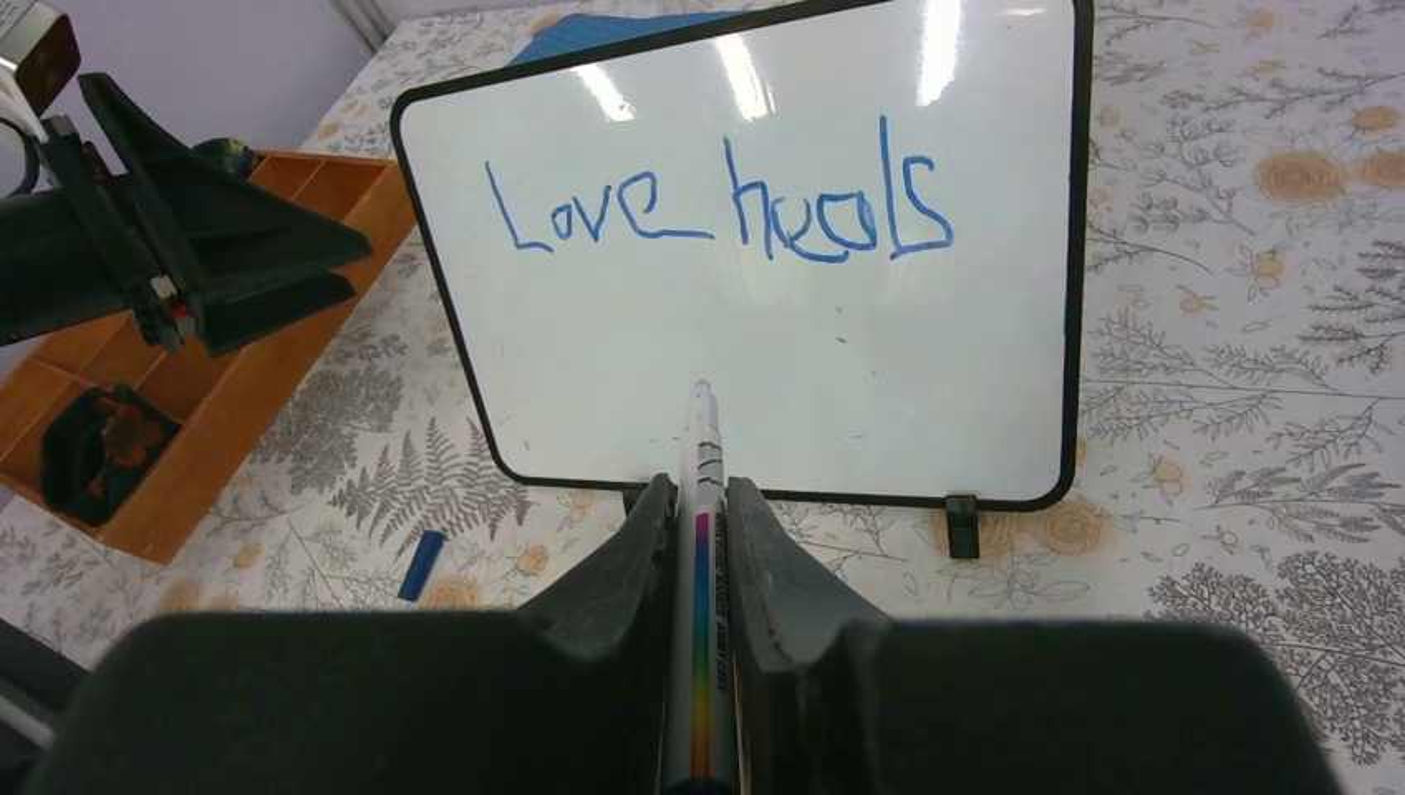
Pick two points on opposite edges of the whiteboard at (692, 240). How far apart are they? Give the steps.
True size ≈ 29.9 cm
Endpoints: (423, 230), (1080, 256)
Size in the image = sqrt((1080 - 423)^2 + (256 - 230)^2) = 658 px
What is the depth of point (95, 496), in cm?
46.0
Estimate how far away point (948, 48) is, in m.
0.243
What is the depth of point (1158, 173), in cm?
41.1
